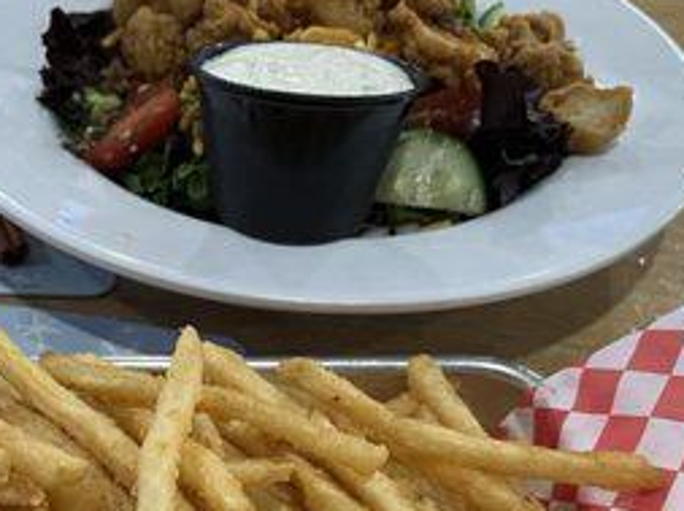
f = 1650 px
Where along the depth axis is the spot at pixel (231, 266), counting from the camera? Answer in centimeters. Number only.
49.5
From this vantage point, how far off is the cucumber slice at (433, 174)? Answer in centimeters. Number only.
55.4
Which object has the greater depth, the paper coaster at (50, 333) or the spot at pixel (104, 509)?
paper coaster at (50, 333)
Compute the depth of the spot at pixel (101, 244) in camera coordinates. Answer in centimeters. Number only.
49.9
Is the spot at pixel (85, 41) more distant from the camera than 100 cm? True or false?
false
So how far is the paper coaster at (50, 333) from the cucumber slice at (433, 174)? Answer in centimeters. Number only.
14.3
